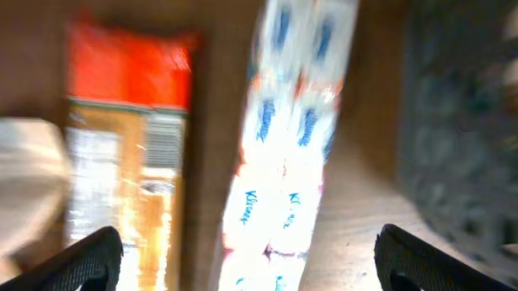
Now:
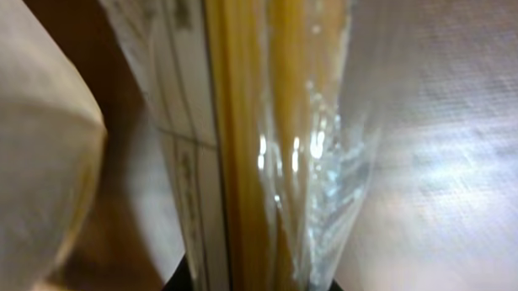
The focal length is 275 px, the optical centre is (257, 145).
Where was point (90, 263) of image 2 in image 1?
[29, 264]
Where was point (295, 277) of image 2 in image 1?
on the gripper
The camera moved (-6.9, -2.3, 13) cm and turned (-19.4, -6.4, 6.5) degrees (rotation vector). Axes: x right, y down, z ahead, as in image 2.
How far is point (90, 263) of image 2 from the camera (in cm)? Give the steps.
Match in image 1: (29, 264)
Lens distortion: small
Corrected for the turn = (29, 264) rotated by (19.4, 6.4, -6.5) degrees = (101, 179)
Shift in y = 179 - 263 = -84 px
Pixels from centre = 179 - 145 = 34 px
Depth = (focal length · move down - pixels from centre · move ahead) / shift = (275 · (-2.3) - 34 · 13) / (-84) = (-632.5 - 442) / (-84) = -1074.5 / (-84) = 12.8 cm
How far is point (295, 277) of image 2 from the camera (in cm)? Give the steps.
Match in image 1: it moves with the camera, so can't triangulate
Depth ≈ 6.1 cm
